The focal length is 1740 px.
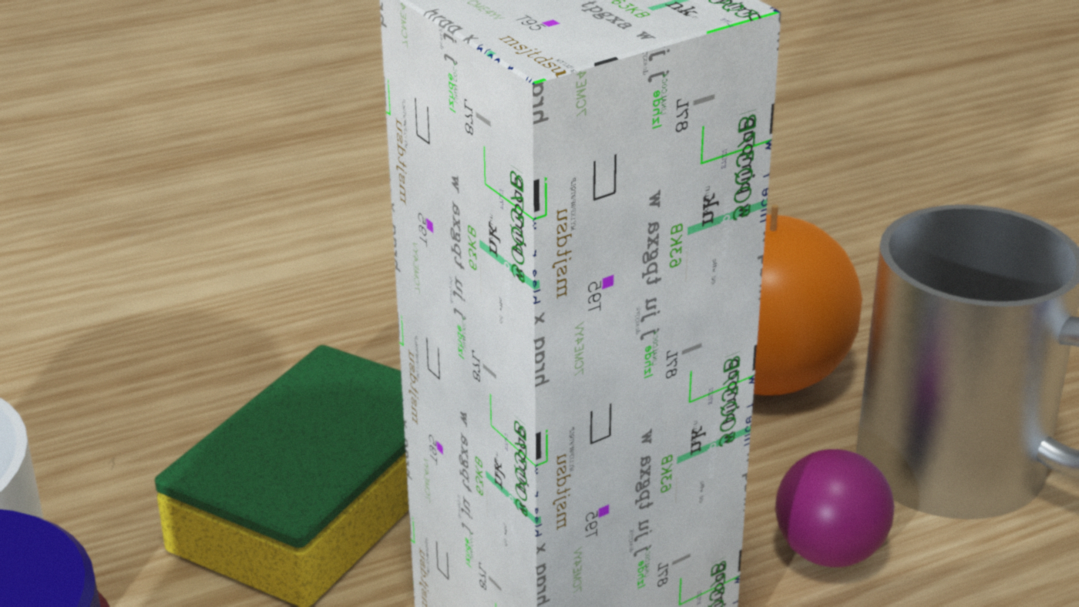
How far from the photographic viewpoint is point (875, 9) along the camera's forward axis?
1005 mm

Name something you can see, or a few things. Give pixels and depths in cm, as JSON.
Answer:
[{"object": "sponge", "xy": [294, 478], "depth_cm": 58.3}]

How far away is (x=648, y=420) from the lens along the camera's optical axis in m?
0.478

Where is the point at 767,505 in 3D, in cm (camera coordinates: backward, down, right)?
(-62.1, 7.2, 8.1)

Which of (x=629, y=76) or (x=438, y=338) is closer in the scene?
(x=629, y=76)

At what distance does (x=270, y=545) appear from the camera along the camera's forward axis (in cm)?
56.7

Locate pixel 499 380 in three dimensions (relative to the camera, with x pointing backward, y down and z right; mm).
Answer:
(-463, 20, -11)

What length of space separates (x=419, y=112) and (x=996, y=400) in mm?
242

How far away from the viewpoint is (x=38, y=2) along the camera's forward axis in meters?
1.021

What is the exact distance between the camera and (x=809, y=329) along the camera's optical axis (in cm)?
64.0

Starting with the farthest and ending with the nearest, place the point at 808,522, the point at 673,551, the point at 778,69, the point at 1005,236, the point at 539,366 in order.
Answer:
the point at 778,69
the point at 1005,236
the point at 808,522
the point at 673,551
the point at 539,366

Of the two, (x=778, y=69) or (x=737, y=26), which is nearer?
(x=737, y=26)

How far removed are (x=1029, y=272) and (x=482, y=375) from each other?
0.246 meters

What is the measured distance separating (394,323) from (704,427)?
0.839 ft

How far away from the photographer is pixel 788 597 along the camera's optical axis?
580 mm

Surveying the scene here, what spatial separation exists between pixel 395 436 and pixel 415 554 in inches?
2.44

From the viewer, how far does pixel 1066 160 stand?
2.771 feet

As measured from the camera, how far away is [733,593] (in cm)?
53.7
